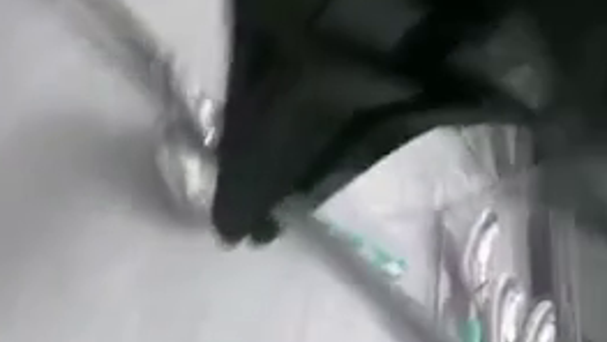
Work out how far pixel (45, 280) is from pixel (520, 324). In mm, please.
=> 338
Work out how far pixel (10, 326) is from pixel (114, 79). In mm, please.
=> 96
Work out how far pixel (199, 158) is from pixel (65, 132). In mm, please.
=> 54
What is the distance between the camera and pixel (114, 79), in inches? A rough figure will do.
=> 10
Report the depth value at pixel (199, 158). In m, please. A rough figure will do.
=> 0.28
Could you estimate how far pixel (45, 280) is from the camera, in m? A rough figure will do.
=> 0.21
